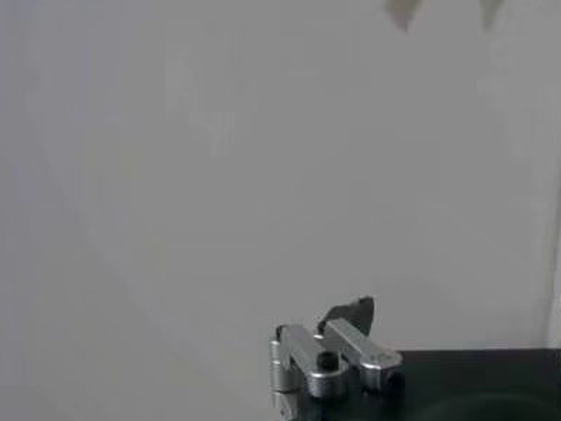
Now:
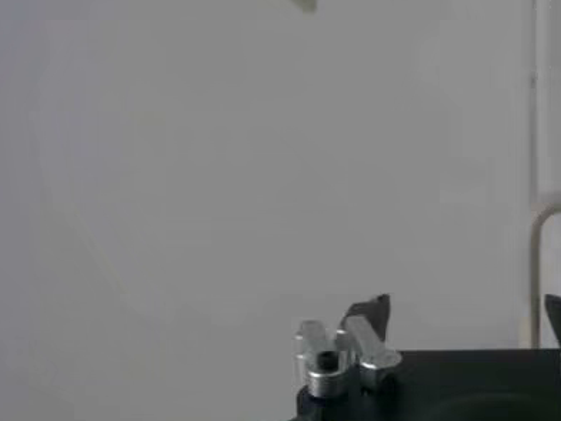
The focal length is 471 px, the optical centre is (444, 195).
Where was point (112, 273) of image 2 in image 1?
[175, 224]
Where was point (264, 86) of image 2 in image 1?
[332, 75]
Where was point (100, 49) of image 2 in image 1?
[189, 23]
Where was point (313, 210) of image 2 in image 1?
[361, 191]
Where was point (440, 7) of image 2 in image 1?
[499, 23]
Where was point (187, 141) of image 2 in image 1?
[256, 116]
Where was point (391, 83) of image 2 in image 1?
[446, 86]
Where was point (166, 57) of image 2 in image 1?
[247, 38]
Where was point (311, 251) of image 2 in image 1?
[355, 228]
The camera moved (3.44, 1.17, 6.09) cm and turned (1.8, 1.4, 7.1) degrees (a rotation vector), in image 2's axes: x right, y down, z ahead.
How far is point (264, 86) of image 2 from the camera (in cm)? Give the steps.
In image 1: (332, 75)
Lens distortion: small
Corrected for the turn = (332, 75) rotated by (-1.8, -1.4, -7.1) degrees = (308, 105)
Disparity in x = 308 - 264 = 44 px
Pixels from centre = 308 - 444 = -136 px
Depth = (focal length * move right - pixels from centre * move ahead) / disparity = (471 * 3.44 - (-136) * 6.09) / 44 = (1620.24 - (-828.24)) / 44 = 2448.48 / 44 = 55.6 cm
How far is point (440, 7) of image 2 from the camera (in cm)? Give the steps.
In image 1: (499, 23)
Lens distortion: small
Corrected for the turn = (499, 23) rotated by (-1.8, -1.4, -7.1) degrees = (466, 35)
Disparity in y = 35 - 7 = 28 px
Pixels from centre = 35 - 195 = -160 px
Depth = (focal length * move down - pixels from centre * move ahead) / disparity = (471 * 1.17 - (-160) * 6.09) / 28 = (551.07 - (-974.4)) / 28 = 1525.47 / 28 = 54.5 cm
